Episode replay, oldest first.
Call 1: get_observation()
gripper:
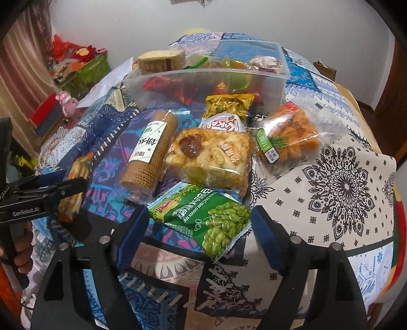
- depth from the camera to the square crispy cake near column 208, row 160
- Roughly 12.8 cm from the viewpoint.
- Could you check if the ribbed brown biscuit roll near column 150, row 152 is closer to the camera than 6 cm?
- no
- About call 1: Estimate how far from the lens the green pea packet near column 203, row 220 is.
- Depth: 11.1 cm.
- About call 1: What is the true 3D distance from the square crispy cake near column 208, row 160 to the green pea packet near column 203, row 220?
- About 4.9 cm, straight-line.
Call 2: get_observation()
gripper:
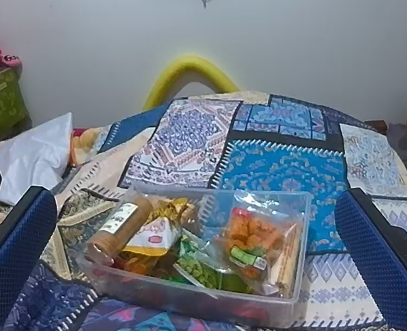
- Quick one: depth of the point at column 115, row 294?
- Depth: 39.6 cm.
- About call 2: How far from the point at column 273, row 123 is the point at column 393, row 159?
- 25.8 cm
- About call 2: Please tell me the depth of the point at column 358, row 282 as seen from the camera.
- About 35.4 cm.
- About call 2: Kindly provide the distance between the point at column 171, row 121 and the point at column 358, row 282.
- Around 50.5 cm, point to point.
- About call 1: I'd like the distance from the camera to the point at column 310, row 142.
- Maybe 11.6 cm.
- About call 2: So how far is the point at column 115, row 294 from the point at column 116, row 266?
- Estimated: 5.2 cm.
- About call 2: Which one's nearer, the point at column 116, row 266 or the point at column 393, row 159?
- I'd say the point at column 116, row 266.
